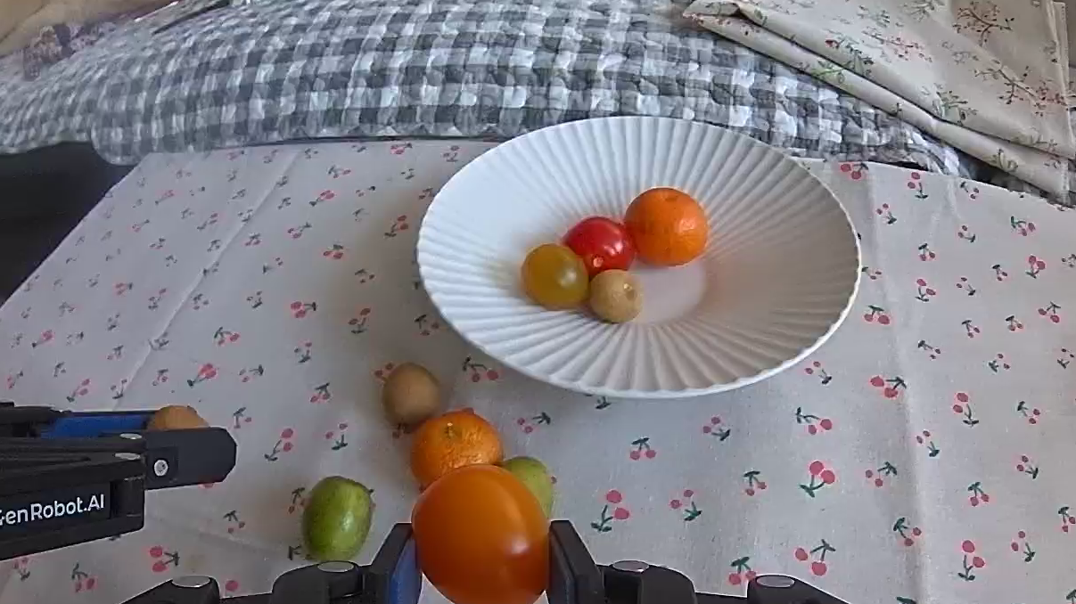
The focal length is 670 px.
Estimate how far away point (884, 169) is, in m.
0.343
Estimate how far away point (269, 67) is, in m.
0.496
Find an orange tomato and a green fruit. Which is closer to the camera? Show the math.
Orange tomato: at (481, 540), depth ≈ 12.8 cm
Green fruit: at (337, 518), depth ≈ 25.0 cm
Compare the depths: 12.8 < 25.0
Closer to the camera: orange tomato
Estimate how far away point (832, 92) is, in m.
0.384
